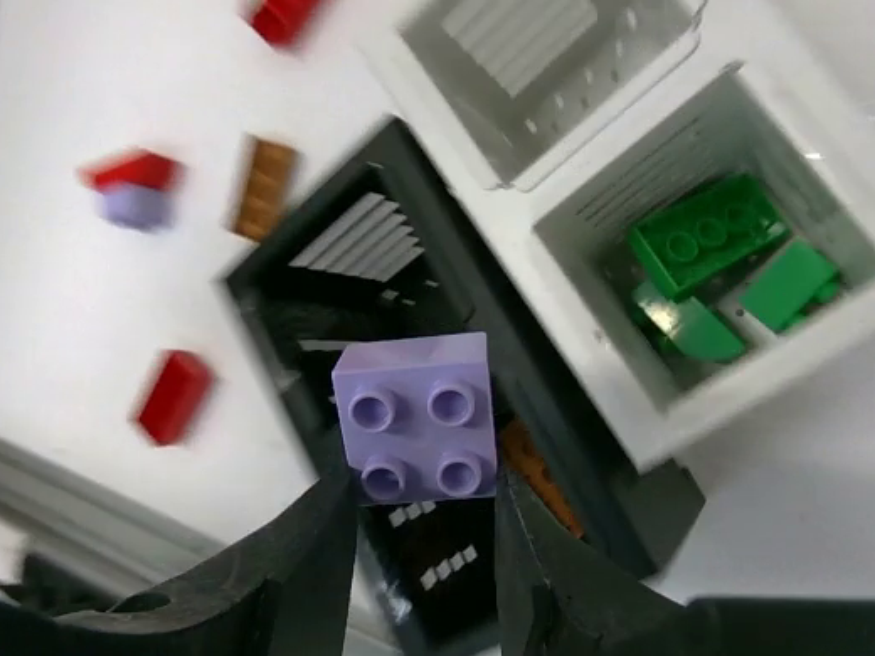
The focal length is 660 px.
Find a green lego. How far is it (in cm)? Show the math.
Position in the image: (699, 236)
Edge pixels: (686, 199), (728, 268)
Span in the image = sqrt((728 - 686)^2 + (268 - 199)^2) = 81 px
Actual span: about 3.3 cm
Distance = focal length * actual span / span in the image = 660 * 3.3 / 81 = 26.9 cm
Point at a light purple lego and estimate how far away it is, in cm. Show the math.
Position in the image: (411, 396)
Edge pixels: (407, 340), (422, 499)
Span in the image = sqrt((422 - 407)^2 + (499 - 340)^2) = 160 px
Actual span: about 3.5 cm
Distance = focal length * actual span / span in the image = 660 * 3.5 / 160 = 14.4 cm
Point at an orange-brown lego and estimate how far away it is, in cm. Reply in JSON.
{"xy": [273, 158], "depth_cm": 41.3}
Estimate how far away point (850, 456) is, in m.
0.291
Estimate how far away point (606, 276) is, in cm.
28.2
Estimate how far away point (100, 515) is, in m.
0.529
